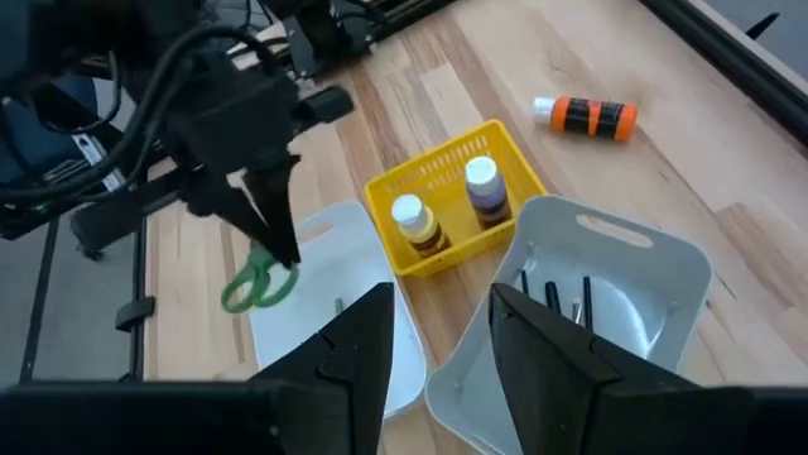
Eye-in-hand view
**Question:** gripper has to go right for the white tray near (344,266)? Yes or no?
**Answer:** No.

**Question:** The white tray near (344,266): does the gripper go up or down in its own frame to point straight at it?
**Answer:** Move the gripper down.

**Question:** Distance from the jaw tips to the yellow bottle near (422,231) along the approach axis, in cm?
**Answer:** 24.1 cm or so.

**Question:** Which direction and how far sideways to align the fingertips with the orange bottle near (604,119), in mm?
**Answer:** 186 mm right, approximately.

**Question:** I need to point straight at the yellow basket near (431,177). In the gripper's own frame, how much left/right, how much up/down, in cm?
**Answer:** It's 1.7 cm right and 4.7 cm down.

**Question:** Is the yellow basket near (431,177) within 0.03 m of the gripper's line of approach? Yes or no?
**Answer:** No.

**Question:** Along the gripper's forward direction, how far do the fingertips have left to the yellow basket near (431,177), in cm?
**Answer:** The yellow basket near (431,177) is 34.0 cm ahead.

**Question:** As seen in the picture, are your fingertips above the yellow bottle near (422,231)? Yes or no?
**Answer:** No.

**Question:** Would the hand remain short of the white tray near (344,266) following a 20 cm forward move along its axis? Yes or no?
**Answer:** Yes.

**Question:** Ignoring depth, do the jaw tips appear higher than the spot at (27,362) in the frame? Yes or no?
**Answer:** Yes.

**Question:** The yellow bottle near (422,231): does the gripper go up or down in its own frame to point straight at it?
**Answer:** Shift down.

